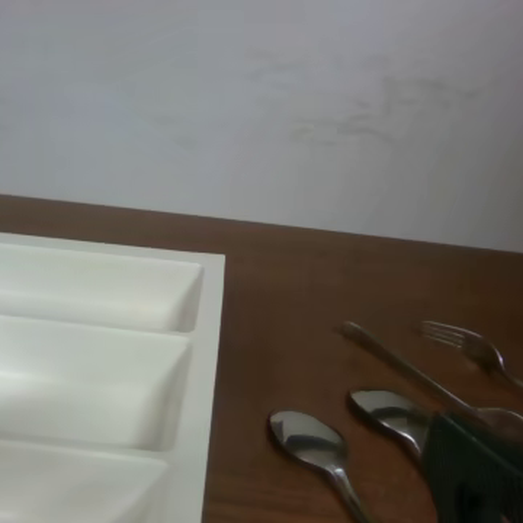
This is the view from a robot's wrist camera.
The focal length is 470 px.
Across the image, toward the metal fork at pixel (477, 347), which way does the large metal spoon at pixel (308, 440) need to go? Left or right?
right
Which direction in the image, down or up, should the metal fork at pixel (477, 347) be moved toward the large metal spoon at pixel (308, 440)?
down
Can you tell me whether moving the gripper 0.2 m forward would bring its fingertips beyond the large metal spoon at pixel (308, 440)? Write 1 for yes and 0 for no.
1
